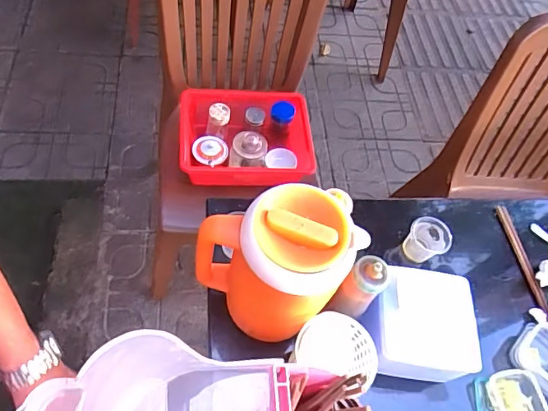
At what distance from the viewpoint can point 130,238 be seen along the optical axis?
1.384m

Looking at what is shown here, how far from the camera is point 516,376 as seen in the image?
0.683 meters

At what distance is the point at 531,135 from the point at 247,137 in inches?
25.35

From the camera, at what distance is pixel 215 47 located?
178.7 centimetres

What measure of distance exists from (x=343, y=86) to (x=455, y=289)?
1344mm

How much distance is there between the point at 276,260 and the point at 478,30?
198.6cm

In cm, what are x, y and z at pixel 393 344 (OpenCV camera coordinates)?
(15.5, 18.1, 62.9)

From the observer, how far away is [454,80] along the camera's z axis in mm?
1952

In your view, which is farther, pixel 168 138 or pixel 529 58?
pixel 168 138

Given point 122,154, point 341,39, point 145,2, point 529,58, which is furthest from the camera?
point 341,39

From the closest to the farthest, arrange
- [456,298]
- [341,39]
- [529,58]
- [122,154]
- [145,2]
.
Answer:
1. [456,298]
2. [529,58]
3. [122,154]
4. [145,2]
5. [341,39]

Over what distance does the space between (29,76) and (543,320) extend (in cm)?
163.1

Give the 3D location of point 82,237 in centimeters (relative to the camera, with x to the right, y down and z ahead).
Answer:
(-57.6, 9.5, 135.5)

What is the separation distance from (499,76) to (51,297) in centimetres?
123.0

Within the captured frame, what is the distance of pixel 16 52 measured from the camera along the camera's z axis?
1.583 metres

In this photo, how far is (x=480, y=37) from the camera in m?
2.035

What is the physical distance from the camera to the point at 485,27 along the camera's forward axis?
205.5 centimetres

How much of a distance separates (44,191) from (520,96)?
130.3 cm

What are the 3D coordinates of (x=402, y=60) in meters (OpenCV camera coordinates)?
(0.535, -0.613, 1.957)

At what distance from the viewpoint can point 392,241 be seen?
81.0cm

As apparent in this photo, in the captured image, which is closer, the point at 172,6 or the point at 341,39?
the point at 172,6

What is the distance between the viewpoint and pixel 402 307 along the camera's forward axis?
2.163 ft

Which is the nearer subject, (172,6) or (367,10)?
(172,6)
